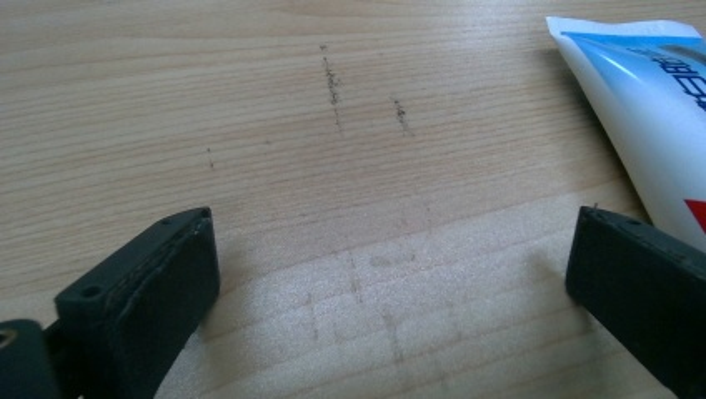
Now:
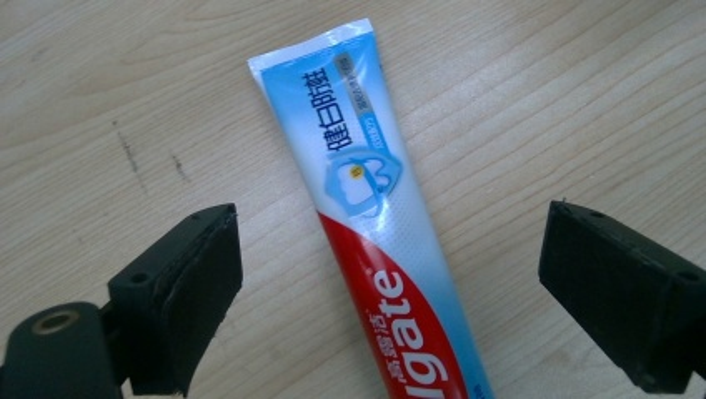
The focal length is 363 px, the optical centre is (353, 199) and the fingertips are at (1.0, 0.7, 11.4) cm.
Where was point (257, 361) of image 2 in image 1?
out of view
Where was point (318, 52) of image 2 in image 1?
[636, 37]
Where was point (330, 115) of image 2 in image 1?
[696, 86]
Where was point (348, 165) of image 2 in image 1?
out of view
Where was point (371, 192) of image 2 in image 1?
out of view
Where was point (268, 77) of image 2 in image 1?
[578, 40]
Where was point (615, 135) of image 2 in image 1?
out of view
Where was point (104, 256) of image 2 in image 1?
[240, 198]
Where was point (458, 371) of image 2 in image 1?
out of view
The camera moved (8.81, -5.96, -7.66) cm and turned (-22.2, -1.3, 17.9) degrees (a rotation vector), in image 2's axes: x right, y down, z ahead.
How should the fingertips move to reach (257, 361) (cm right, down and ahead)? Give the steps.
In image 1: out of view, so can't triangulate
Depth ~ 16.8 cm
Right of the camera = (x - centre x) * depth / focal length = (257 - 353) * 16.8 / 363 = -4.4 cm
Down from the camera = (y - centre y) * depth / focal length = (361 - 199) * 16.8 / 363 = 7.5 cm
From the fingertips = (right, down, depth) - fingertips = (-4.4, 7.5, 16.8) - (1.0, 0.7, 11.4) = (-5.4, 6.8, 5.4) cm
Between the fingers? no
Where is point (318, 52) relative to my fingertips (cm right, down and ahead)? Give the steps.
In image 1: (636, 37)
Lens distortion: small
Corrected for the turn = (636, 37) rotated by (22.2, 1.3, -17.9) degrees = (649, -319)
Shift in y = -319 - 52 = -371 px
Pixels from centre = -319 - 199 = -518 px
Depth = (focal length * move down - pixels from centre * move ahead) / shift = (363 * (-5.96) - (-518) * (-7.66)) / (-371) = (-2163.48 - 3967.88) / (-371) = -6131.36 / (-371) = 16.5 cm
Right of the camera = (x - centre x) * depth / focal length = (318 - 353) * 16.5 / 363 = -1.6 cm
Down from the camera = (y - centre y) * depth / focal length = (52 - 199) * 16.5 / 363 = -6.7 cm
From the fingertips = (right, down, depth) - fingertips = (-1.6, -6.7, 16.5) - (1.0, 0.7, 11.4) = (-2.6, -7.4, 5.1) cm
Between the fingers? no
